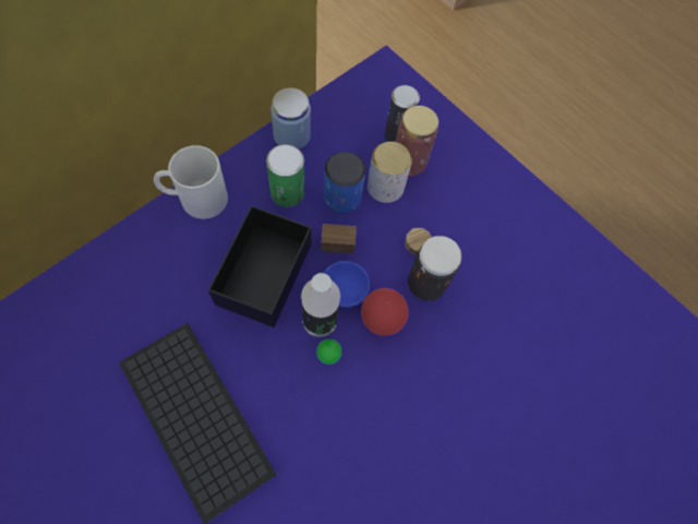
> How far is the can located at column 286, row 175 away from the block located at column 338, row 238?
15 centimeters
> What's the distance from my viewpoint to the cylinder located at column 416, row 239?
109 centimeters
> Depth of the block located at column 338, row 238 from the viewer?
106 centimeters
> For this image, determine the depth of the mug located at column 194, row 174.
111 centimeters
